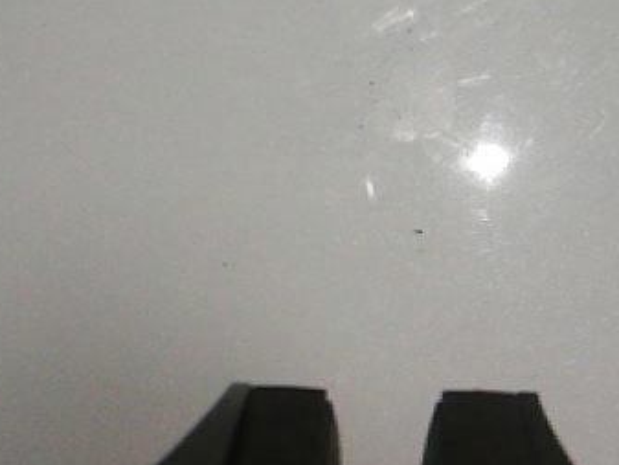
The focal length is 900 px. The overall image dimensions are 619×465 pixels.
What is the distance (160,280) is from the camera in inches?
13.65

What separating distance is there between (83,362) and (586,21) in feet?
0.77

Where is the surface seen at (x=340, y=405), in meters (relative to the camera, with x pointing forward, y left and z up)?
(0.308, -0.011, -0.059)

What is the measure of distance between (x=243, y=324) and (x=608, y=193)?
0.14m

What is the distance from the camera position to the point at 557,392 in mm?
292

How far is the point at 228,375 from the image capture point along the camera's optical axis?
0.32 m

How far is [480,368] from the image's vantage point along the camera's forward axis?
0.992 ft

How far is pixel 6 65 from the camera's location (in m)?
0.41

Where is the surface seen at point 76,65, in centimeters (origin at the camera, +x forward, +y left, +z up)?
(40.6, 10.1, 7.3)

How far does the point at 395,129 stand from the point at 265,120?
54 mm

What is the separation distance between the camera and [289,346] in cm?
32.2

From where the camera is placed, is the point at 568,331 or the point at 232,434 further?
the point at 568,331

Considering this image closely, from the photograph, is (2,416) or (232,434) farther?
(2,416)

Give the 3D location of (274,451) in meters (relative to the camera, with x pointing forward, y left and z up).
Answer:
(0.100, 0.004, -0.024)

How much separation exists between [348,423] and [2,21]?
0.25 m

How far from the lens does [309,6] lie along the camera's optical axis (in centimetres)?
39.1

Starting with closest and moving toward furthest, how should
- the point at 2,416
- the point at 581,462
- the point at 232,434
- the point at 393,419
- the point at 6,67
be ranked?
1. the point at 232,434
2. the point at 581,462
3. the point at 393,419
4. the point at 2,416
5. the point at 6,67

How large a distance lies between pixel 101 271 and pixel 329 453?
266 millimetres

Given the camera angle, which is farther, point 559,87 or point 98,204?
point 98,204

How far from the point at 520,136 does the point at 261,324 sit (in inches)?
4.74

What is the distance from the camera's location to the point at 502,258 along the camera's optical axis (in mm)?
318

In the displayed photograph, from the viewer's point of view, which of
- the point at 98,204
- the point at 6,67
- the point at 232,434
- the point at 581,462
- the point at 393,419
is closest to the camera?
the point at 232,434

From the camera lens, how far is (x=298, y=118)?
36.6 centimetres
